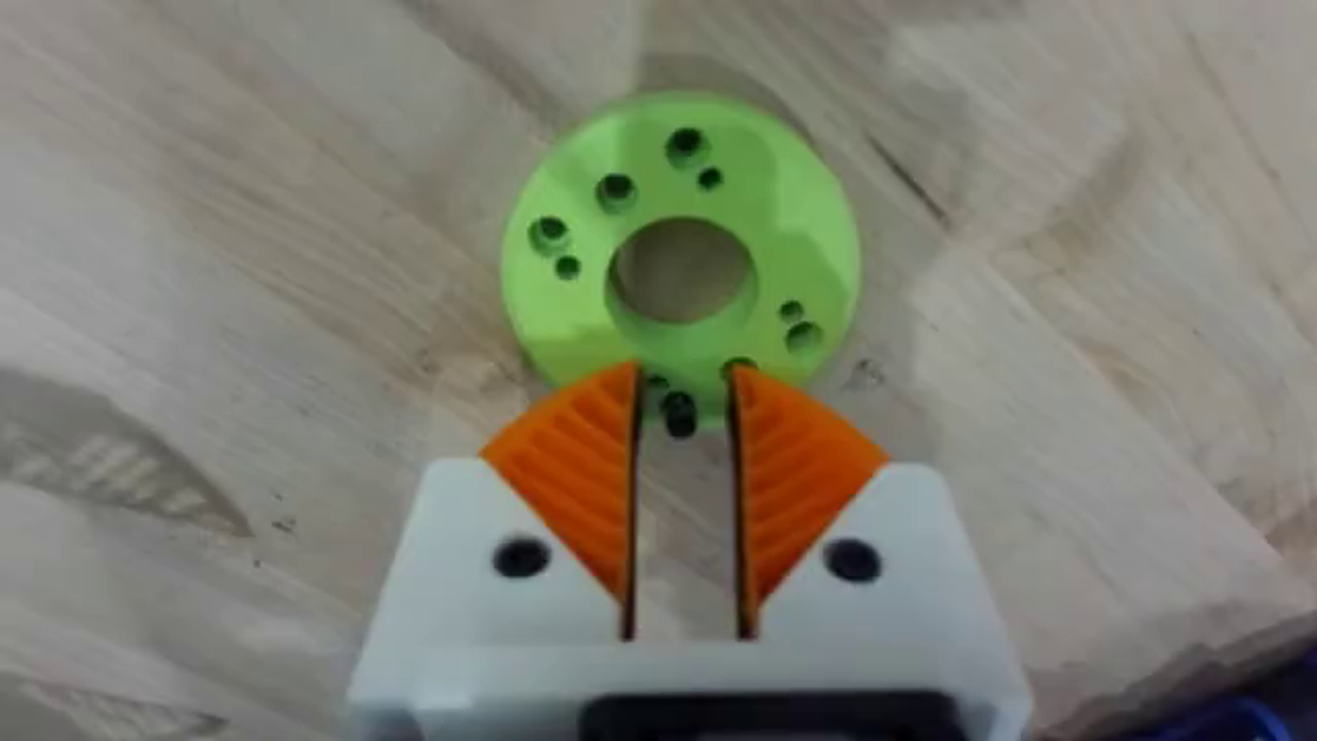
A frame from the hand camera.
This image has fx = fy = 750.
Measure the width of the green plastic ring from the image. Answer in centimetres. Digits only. 8.7
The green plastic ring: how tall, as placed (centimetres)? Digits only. 2.1
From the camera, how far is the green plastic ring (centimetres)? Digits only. 17.2
